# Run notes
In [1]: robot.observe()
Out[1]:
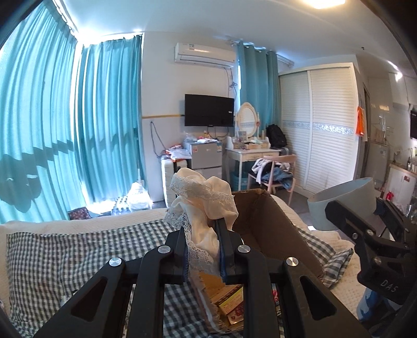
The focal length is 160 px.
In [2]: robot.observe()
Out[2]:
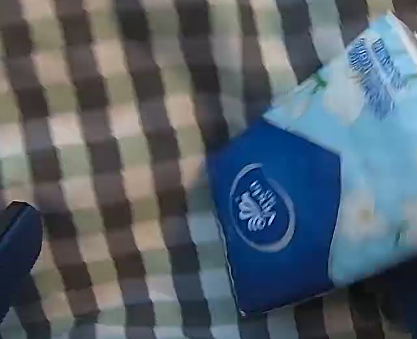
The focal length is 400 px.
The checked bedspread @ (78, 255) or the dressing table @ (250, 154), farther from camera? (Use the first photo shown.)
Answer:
dressing table
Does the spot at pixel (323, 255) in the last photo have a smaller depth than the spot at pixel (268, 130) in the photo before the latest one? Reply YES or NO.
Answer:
YES
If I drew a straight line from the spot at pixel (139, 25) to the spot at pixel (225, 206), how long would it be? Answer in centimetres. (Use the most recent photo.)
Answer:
5
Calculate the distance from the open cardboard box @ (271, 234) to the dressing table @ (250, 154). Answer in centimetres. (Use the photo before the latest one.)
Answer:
174
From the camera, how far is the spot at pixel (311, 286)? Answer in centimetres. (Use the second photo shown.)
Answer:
9
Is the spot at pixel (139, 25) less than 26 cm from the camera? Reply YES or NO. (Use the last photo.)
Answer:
YES
